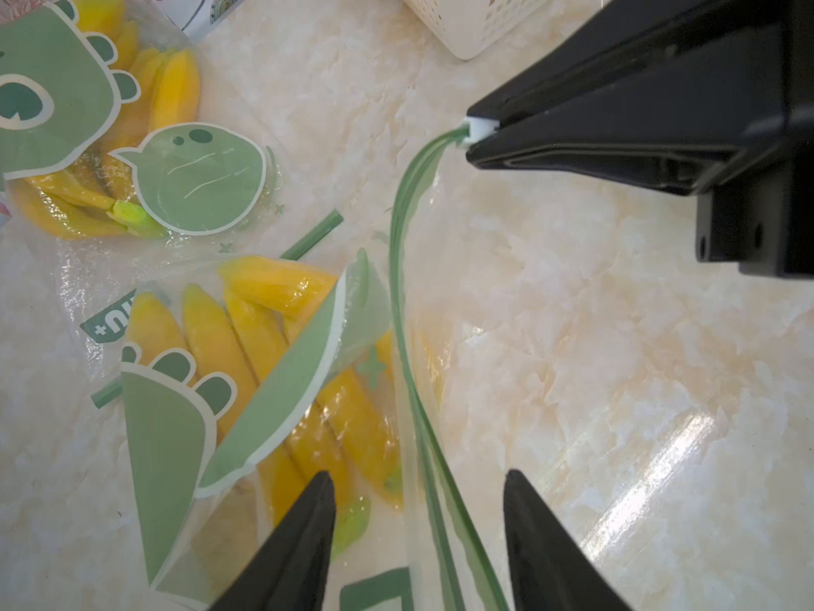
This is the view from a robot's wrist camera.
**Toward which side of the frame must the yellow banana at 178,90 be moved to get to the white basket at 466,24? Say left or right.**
right

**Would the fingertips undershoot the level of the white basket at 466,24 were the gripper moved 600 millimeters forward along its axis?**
no

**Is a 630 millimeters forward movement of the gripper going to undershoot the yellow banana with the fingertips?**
no

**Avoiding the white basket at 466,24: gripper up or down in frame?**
down

